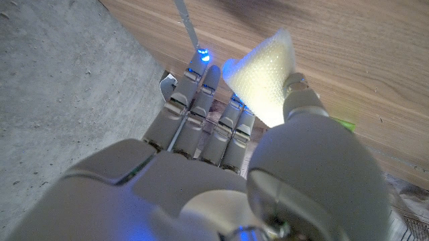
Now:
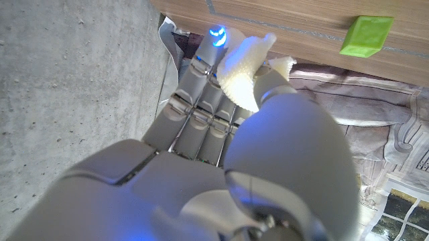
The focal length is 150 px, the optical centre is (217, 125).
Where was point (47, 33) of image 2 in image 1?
[50, 80]
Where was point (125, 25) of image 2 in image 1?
[130, 76]
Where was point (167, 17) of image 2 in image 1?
[170, 74]
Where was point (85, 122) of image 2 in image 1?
[56, 163]
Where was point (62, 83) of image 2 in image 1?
[46, 123]
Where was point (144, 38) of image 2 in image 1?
[145, 88]
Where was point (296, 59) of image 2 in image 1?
hidden
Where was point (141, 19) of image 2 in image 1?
[146, 73]
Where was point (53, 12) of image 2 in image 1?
[64, 63]
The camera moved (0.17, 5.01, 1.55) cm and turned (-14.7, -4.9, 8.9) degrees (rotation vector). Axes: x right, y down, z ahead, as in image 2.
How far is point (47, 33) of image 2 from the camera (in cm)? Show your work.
Match in image 1: (50, 80)
Lens distortion: small, but non-square pixels can throw off triangulation
Estimated depth ≈ 27.9 cm
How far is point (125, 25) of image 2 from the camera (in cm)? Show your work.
Match in image 1: (130, 76)
Lens distortion: small, but non-square pixels can throw off triangulation
Estimated depth ≈ 44.0 cm
